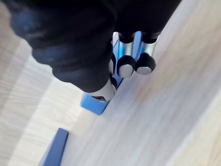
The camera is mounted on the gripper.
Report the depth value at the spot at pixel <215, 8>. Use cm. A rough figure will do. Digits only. 9
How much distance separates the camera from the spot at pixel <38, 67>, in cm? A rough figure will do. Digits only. 34
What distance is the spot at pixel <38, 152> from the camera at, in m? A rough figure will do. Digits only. 0.38
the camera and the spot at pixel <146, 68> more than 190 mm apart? No.
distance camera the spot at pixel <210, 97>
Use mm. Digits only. 65
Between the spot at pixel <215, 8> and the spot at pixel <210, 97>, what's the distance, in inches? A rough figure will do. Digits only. 3
